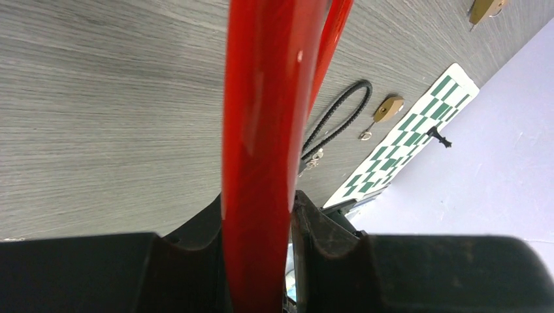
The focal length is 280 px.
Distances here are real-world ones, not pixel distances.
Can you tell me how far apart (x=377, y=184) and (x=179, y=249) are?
744 mm

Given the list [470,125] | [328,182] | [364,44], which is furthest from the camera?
[470,125]

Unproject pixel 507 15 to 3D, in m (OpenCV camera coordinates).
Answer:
(0.328, -0.203, 0.398)

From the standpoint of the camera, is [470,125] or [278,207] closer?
[278,207]

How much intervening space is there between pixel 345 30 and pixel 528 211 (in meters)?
0.714

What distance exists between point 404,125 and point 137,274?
517 mm

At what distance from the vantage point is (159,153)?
0.191 m

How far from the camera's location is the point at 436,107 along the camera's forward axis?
1.719 feet

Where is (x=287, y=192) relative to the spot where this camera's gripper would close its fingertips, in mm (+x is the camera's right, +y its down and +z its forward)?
(6, -10, -82)

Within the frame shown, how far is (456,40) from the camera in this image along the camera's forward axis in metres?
0.356

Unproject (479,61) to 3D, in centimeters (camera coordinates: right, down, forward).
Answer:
(34.7, -16.4, 47.9)

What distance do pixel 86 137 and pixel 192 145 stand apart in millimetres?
69

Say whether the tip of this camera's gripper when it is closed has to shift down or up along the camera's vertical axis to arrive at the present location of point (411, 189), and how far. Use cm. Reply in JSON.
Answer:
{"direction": "down", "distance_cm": 7.5}

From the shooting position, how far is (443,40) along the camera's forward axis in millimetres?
331

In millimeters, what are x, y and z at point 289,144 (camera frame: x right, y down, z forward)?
(3, -3, 62)

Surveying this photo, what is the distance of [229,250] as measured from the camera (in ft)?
0.227

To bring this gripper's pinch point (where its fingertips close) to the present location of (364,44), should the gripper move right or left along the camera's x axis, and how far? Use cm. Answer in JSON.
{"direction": "right", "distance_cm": 7.8}

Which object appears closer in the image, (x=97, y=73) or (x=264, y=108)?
(x=264, y=108)

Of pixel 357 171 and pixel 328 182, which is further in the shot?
pixel 357 171

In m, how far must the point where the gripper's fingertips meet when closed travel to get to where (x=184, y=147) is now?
0.086

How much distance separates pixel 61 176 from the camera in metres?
0.158

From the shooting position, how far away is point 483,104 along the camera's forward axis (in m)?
0.675

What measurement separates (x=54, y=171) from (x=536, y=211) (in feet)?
2.833

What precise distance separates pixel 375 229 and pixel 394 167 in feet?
0.915

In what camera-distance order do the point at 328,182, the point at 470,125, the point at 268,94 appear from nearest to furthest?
the point at 268,94 < the point at 328,182 < the point at 470,125

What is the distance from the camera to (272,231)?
6.7 cm

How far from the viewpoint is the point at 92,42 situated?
120mm
